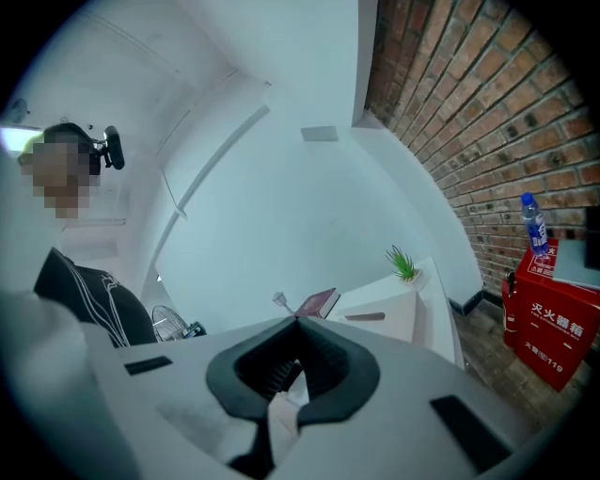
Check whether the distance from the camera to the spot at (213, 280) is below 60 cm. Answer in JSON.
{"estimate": false}
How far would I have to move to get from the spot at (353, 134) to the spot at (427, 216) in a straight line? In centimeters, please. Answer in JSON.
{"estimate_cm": 60.1}
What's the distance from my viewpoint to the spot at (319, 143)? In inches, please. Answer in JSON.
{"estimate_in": 33.0}
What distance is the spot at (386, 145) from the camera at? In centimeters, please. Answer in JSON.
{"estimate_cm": 61.2}
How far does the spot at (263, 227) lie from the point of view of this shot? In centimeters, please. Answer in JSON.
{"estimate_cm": 95.8}
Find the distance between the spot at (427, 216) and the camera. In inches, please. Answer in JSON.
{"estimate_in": 23.4}
